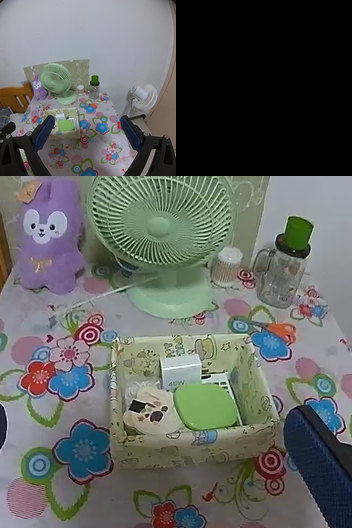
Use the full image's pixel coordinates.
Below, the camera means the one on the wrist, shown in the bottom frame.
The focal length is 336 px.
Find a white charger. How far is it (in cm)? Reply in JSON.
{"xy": [180, 369], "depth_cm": 45.7}
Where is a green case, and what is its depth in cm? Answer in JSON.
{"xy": [205, 405], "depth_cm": 43.0}
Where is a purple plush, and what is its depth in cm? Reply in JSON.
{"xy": [50, 241], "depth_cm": 60.9}
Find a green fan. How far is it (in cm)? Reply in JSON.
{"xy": [161, 225], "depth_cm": 45.3}
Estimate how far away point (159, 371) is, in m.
0.492
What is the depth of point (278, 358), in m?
0.562
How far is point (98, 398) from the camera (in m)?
0.493
